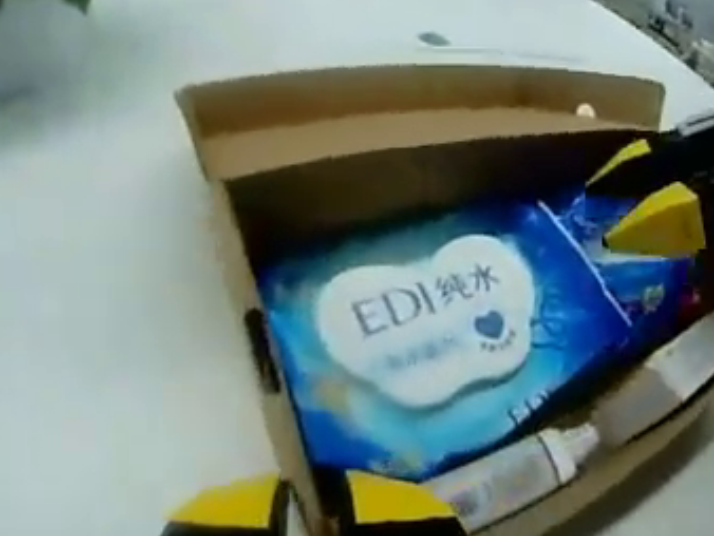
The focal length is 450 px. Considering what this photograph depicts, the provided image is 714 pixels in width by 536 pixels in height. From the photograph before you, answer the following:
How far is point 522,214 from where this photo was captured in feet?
0.772

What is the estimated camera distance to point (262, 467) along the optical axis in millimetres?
183

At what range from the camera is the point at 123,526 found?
15.4 centimetres

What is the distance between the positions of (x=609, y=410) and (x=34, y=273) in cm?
33.6

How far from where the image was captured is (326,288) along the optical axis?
0.672 ft

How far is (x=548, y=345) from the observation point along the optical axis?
0.200 metres

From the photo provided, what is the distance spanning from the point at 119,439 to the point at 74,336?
68mm

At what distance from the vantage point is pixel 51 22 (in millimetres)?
330

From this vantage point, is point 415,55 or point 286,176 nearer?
point 286,176

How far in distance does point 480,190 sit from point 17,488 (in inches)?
11.18

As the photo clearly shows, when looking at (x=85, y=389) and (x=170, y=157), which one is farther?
(x=170, y=157)

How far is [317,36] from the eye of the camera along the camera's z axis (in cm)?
46.5

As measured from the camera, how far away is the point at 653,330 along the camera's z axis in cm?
21.6

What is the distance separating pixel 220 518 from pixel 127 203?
0.824ft

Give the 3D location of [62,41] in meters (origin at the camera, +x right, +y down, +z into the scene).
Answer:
(-0.312, -0.253, 0.361)

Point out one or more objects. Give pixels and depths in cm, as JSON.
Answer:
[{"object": "brown shoe box", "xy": [256, 231], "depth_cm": 19.1}, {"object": "white tube", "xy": [520, 469], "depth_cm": 16.4}]

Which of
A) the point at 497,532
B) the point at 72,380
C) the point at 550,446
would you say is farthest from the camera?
the point at 72,380

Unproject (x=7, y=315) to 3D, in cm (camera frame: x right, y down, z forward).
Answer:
(-21.0, 2.8, 20.8)
